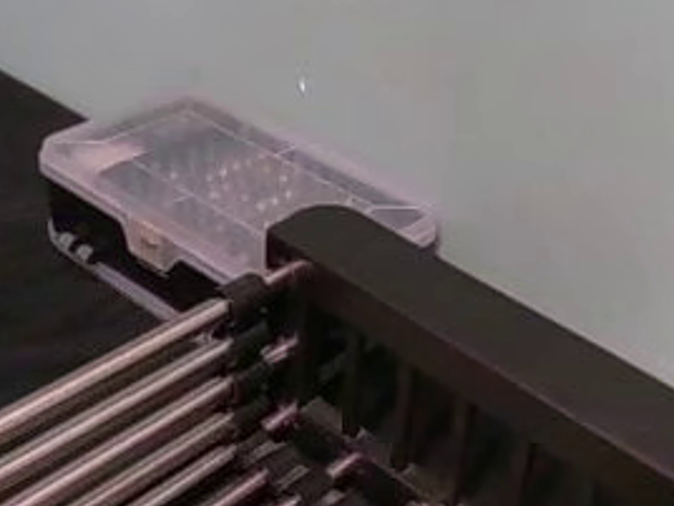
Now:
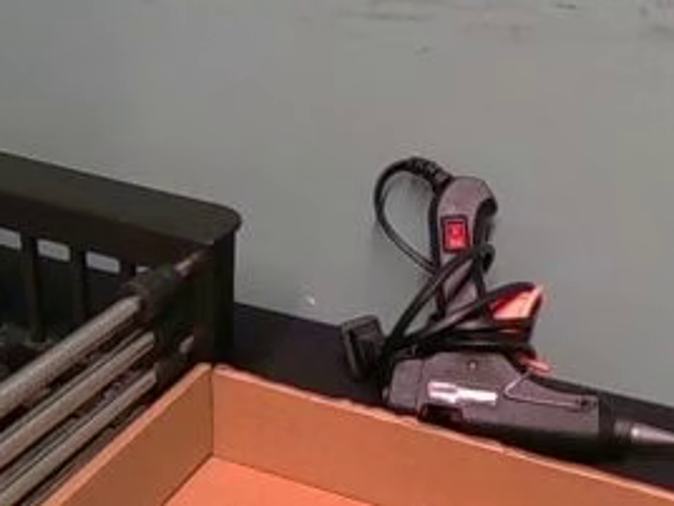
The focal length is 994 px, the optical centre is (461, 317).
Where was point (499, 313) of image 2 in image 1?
out of view
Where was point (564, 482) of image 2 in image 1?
out of view
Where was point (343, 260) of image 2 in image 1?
out of view
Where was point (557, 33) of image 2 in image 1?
out of view
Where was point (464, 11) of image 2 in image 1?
out of view
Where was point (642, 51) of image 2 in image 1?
out of view
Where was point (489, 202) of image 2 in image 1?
out of view
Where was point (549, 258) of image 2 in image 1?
out of view
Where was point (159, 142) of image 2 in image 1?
out of view
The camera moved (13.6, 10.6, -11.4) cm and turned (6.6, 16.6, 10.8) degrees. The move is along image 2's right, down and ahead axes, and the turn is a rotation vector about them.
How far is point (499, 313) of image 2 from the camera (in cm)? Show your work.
Same point in image 1: out of view, so can't triangulate
Depth by eye ≈ 39.9 cm
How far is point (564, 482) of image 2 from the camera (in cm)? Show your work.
Same point in image 1: out of view, so can't triangulate
Depth by eye ≈ 33.4 cm
